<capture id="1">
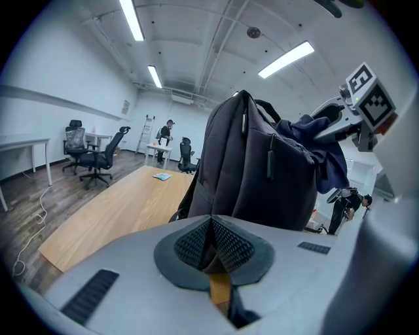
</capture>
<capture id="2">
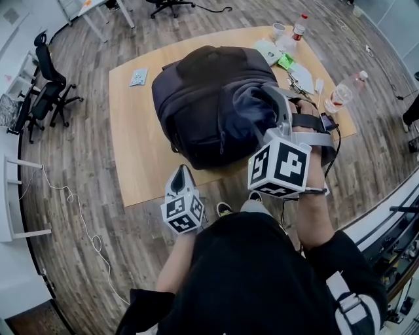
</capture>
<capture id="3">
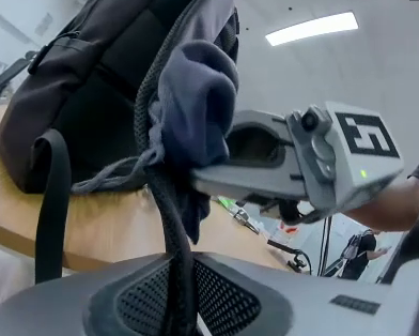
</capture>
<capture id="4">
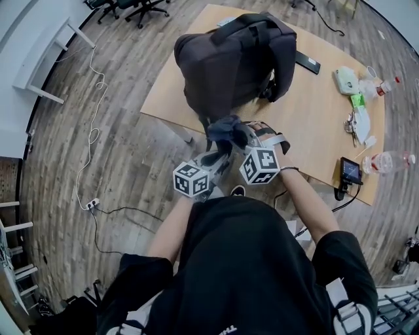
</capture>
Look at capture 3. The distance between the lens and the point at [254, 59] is 12 feet.
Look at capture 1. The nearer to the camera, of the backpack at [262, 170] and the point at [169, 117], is the backpack at [262, 170].
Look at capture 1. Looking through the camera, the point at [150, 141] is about 13 feet away.
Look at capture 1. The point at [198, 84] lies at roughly 10 feet from the camera.
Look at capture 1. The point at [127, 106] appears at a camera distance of 10 feet.
